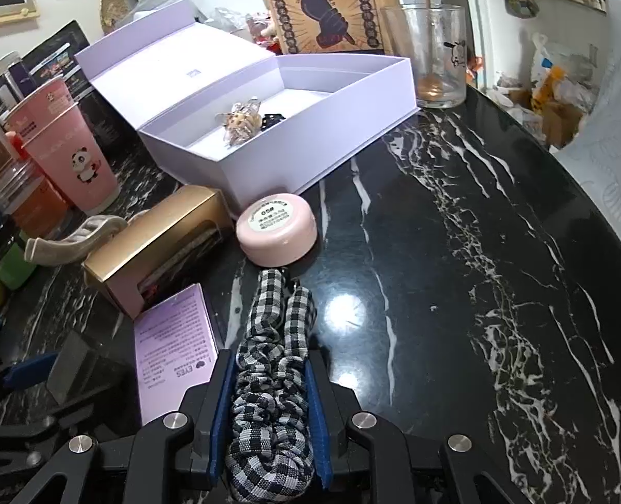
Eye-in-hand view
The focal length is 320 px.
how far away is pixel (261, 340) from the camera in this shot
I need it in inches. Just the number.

4.4

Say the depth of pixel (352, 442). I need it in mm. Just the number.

73

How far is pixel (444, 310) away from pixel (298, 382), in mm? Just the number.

87

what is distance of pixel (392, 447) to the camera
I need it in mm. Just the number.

66

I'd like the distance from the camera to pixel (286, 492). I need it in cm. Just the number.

6.8

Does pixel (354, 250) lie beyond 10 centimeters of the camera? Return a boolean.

True

